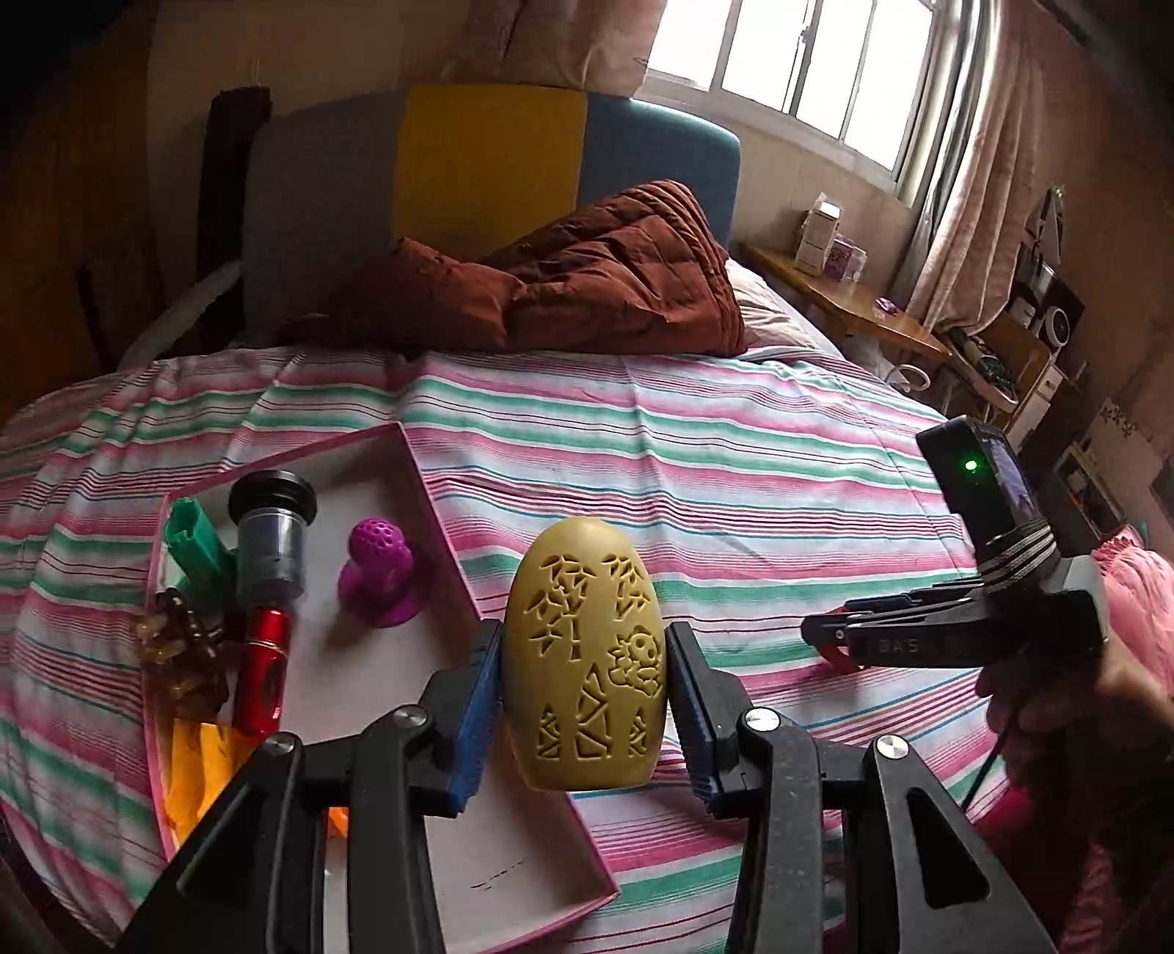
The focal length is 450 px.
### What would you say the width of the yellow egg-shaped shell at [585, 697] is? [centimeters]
That'd be about 3.9 centimeters.

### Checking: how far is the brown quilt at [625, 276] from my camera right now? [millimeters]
461 millimeters.

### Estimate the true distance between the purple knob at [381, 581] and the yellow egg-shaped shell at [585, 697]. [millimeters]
Best guess: 158 millimeters.

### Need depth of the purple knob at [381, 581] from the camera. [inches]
That's 8.4 inches.

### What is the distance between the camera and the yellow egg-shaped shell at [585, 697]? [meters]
Depth: 0.095 meters.

